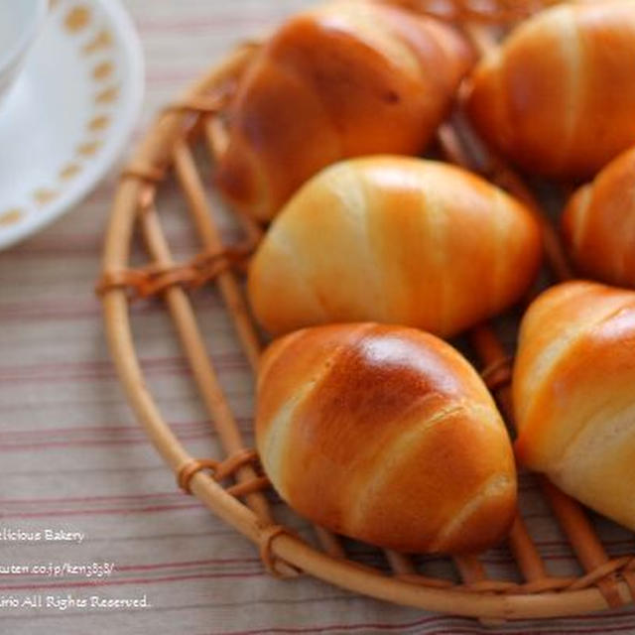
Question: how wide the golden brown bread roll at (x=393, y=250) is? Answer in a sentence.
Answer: Edge to edge, the golden brown bread roll at (x=393, y=250) spans 55 mm.

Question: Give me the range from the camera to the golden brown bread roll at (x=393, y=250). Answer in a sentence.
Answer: The golden brown bread roll at (x=393, y=250) has a depth from the camera of 526 mm.

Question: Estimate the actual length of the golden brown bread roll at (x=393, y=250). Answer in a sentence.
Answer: Taking its longest dimension, the golden brown bread roll at (x=393, y=250) measures about 95 mm.

